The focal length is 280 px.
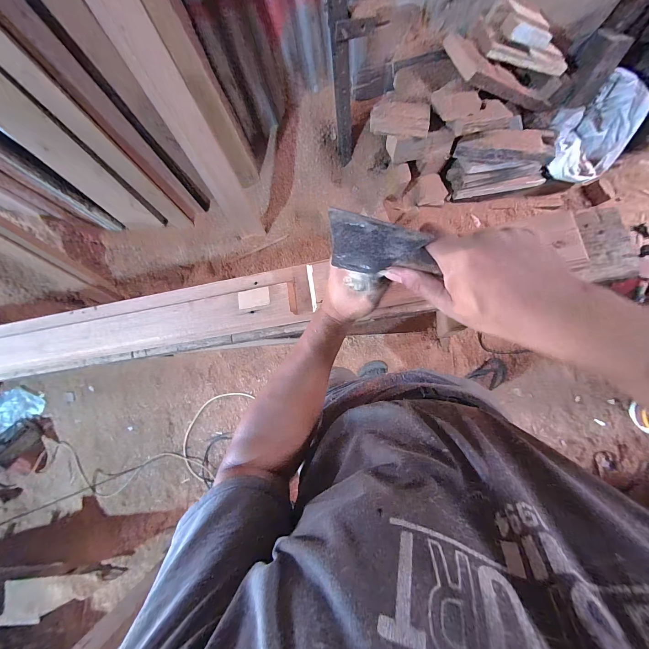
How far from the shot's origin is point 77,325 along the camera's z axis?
1.828 ft

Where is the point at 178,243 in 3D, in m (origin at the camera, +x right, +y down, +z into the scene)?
(-0.635, -0.352, 1.222)

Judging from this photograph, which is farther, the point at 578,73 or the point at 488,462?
the point at 578,73

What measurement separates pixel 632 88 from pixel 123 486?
2.616m

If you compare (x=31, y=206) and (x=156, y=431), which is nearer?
(x=31, y=206)

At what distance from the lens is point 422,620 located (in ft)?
0.444

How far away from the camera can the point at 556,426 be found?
1184 millimetres

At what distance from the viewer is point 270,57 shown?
0.859m

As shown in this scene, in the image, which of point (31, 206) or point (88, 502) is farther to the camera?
point (88, 502)

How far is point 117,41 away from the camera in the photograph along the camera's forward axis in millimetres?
570

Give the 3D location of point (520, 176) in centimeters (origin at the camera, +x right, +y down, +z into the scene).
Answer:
(81.2, -61.5, 116.8)

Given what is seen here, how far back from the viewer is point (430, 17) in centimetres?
84.6

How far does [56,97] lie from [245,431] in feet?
3.103

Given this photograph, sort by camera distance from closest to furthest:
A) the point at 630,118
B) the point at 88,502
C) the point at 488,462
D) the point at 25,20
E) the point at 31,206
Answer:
1. the point at 488,462
2. the point at 25,20
3. the point at 31,206
4. the point at 630,118
5. the point at 88,502

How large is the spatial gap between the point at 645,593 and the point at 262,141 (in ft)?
4.359

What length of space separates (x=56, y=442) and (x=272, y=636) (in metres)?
1.876

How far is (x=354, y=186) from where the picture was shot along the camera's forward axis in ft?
3.709

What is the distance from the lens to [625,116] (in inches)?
41.26

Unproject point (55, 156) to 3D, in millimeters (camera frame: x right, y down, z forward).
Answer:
(-789, -491, 825)

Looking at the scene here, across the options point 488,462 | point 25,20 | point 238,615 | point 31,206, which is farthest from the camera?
point 31,206

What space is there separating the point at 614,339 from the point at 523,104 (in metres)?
1.294

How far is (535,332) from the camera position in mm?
222

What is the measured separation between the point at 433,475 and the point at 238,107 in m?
1.208
